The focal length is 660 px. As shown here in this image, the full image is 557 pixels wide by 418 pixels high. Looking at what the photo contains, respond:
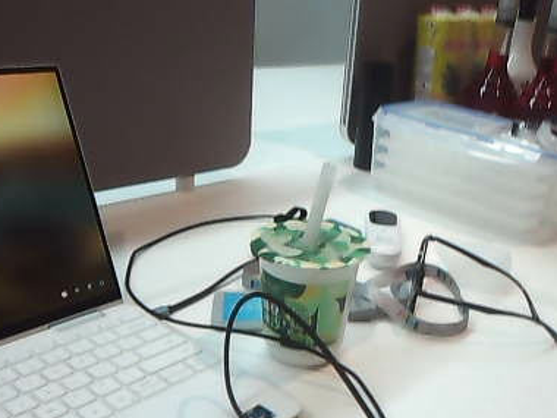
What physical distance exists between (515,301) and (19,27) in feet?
1.776

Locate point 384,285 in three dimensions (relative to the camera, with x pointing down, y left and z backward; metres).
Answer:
(0.073, -0.101, -0.629)

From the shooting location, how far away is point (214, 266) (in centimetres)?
67.6

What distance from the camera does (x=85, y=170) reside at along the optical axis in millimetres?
575

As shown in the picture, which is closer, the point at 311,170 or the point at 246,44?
the point at 246,44

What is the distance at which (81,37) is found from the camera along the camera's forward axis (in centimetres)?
72.3

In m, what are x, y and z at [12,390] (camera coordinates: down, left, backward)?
(0.121, 0.174, -0.460)

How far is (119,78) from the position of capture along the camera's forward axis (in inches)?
30.11

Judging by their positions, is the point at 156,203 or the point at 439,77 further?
the point at 439,77

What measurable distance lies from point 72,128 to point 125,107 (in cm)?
21.8

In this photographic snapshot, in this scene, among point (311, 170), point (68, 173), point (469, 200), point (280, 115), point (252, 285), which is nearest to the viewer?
point (68, 173)

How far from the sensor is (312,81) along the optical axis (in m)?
1.771

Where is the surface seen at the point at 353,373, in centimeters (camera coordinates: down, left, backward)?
(12.1, -5.5, -48.2)

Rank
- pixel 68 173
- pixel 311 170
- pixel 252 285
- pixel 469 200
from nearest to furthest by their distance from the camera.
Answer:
1. pixel 68 173
2. pixel 252 285
3. pixel 469 200
4. pixel 311 170

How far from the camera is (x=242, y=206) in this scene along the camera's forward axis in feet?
2.781

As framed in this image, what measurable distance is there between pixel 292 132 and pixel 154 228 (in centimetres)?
52.2

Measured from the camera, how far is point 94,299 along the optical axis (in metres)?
0.569

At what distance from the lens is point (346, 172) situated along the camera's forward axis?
101.8 cm

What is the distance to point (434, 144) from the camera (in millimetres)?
846

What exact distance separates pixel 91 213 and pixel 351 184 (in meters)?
0.468

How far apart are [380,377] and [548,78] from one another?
0.636 metres

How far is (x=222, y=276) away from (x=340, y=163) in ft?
1.491
